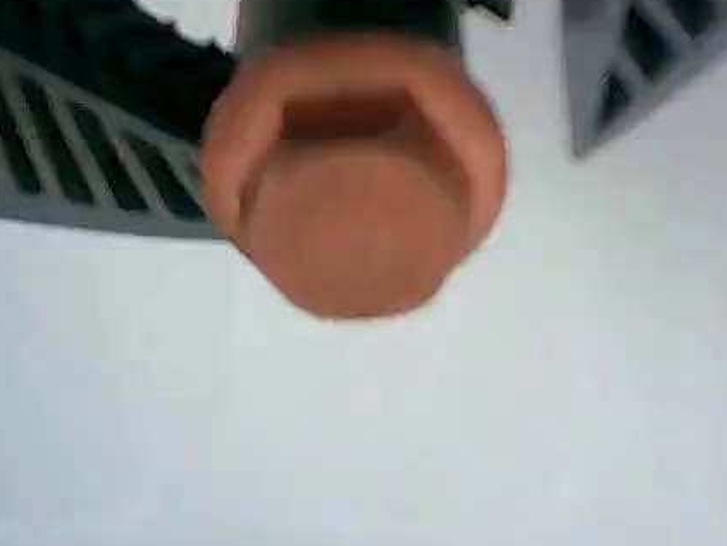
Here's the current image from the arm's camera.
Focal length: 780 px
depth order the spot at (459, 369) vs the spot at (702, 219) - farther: The spot at (702, 219)
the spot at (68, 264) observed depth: 0.240 metres
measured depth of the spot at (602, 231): 0.300 metres
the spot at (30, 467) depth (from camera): 0.213 metres
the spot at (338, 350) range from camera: 0.253 metres
